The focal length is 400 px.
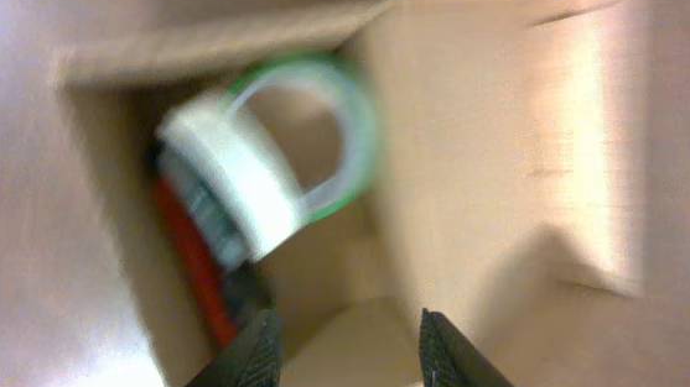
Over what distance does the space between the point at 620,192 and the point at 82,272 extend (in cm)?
37.3

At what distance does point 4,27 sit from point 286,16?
0.496 feet

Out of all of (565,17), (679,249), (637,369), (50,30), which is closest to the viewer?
(50,30)

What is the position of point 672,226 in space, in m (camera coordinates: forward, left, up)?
(0.303, -0.253, -0.026)

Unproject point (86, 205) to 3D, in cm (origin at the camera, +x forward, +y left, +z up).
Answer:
(24.6, 15.7, -0.7)

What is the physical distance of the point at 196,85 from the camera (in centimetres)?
23.0

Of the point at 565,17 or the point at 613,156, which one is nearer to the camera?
the point at 565,17

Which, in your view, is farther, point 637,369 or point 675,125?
point 637,369

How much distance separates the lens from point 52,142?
9.21 inches

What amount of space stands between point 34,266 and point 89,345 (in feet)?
0.21

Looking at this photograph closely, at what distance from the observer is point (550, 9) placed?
0.810ft

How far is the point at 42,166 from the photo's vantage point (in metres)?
0.24

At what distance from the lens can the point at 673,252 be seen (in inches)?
12.21

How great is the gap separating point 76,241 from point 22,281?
0.04 metres

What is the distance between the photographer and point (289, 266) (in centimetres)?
27.0

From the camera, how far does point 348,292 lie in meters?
0.28

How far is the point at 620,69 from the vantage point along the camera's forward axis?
264mm

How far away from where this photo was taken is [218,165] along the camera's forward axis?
0.636ft

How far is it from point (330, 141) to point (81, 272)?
17.8cm

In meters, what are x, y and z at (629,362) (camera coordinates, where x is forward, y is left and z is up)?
(0.334, -0.240, -0.143)

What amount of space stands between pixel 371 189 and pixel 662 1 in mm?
230

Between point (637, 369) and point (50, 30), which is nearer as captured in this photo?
point (50, 30)

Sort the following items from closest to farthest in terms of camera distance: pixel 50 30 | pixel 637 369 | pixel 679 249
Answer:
pixel 50 30 < pixel 679 249 < pixel 637 369
